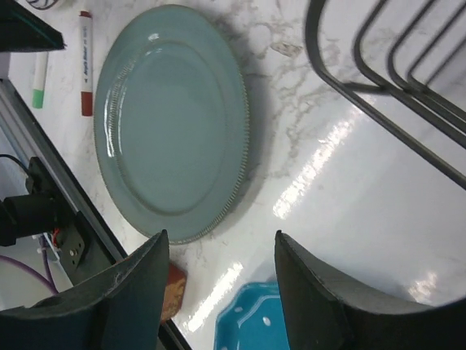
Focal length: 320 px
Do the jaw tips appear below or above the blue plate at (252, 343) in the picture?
above
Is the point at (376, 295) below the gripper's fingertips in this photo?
yes
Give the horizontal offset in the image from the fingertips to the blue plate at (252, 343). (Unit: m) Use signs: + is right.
0.025
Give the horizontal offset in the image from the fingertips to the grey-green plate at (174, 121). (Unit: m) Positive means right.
-0.048
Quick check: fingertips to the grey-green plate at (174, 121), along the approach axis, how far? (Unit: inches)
7.2
